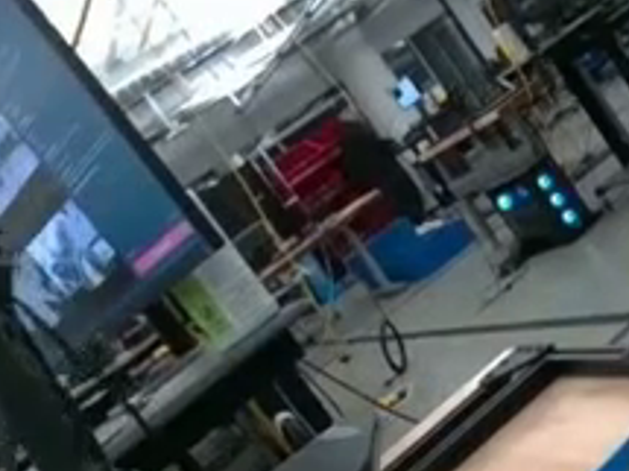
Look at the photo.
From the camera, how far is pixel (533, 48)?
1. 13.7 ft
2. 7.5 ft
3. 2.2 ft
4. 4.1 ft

1

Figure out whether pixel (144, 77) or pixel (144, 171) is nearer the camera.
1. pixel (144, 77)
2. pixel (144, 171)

2

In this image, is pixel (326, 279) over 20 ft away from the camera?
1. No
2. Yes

1

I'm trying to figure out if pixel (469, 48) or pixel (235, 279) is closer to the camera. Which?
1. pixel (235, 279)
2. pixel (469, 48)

1

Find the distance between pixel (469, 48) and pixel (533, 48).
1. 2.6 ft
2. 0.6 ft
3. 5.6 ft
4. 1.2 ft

4

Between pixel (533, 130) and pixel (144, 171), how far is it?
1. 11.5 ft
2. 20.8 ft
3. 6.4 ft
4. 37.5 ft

1

